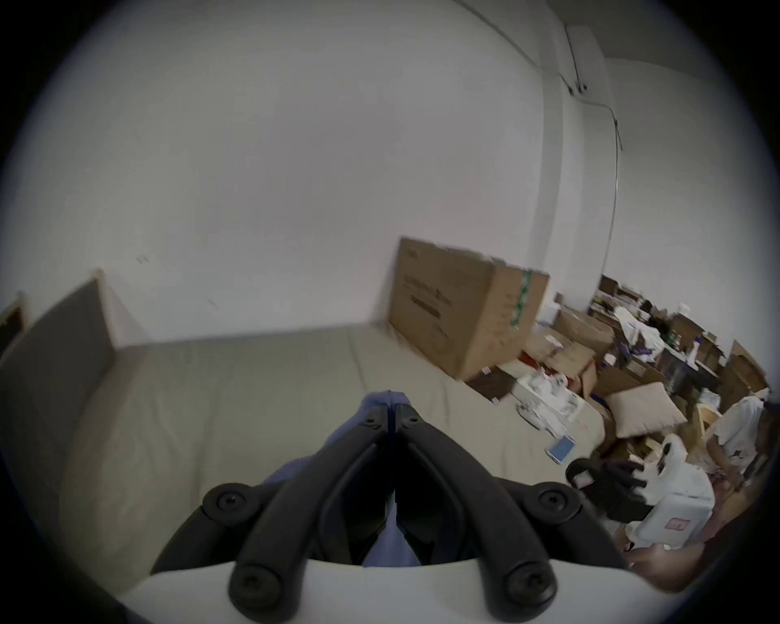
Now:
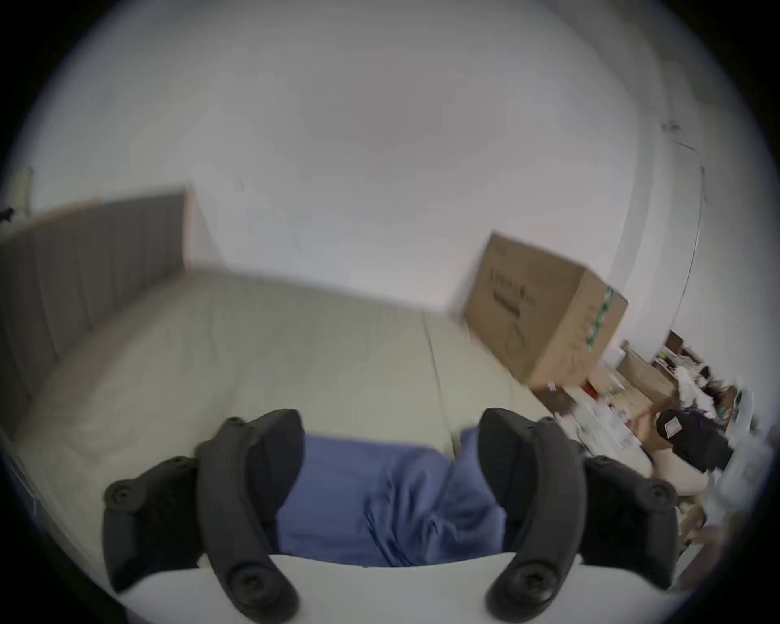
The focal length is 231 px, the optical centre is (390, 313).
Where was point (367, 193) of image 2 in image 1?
[261, 227]
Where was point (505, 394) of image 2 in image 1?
[438, 396]
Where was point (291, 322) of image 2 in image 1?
[221, 384]
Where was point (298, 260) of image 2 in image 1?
[212, 313]
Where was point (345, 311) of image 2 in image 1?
[270, 351]
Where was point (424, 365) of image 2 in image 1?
[355, 392]
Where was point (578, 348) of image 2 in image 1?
[504, 332]
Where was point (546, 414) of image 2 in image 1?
[483, 403]
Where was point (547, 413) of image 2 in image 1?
[485, 402]
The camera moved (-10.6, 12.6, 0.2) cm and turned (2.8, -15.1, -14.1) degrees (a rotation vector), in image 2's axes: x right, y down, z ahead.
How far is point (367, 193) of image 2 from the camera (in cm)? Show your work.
Same point in image 1: (261, 227)
Lens distortion: too large to triangulate
Depth by eye ≈ 93.2 cm
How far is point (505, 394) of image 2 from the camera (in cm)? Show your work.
Same point in image 1: (438, 396)
Lens distortion: too large to triangulate
Depth by eye ≈ 73.8 cm
